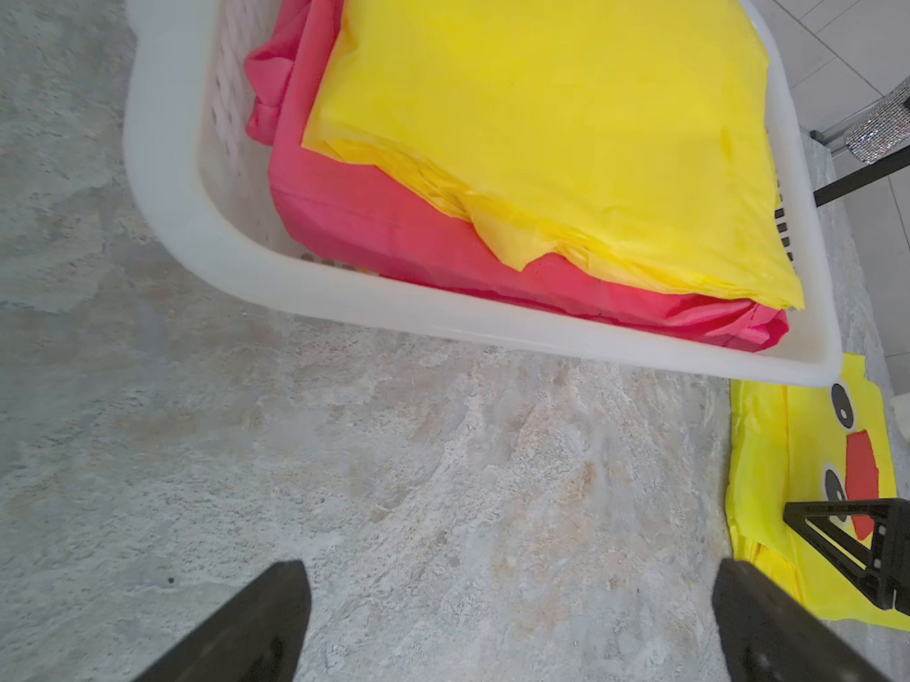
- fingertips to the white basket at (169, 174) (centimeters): 12
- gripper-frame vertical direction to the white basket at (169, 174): up
